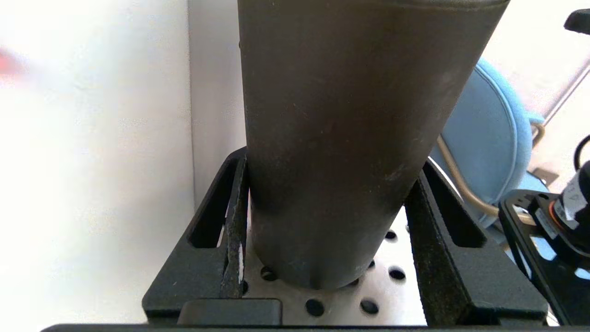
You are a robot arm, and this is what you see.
| range to point [160, 96] | 8.5 cm. |
| range to point [36, 84] | 6.5 cm. |
| range to point [117, 69] | 7.3 cm. |
| range to point [446, 308] | 9.0 cm. |
| range to point [345, 178] | 9.6 cm. |
| range to point [162, 119] | 9.0 cm. |
| point [71, 307] observed depth | 11.5 cm. |
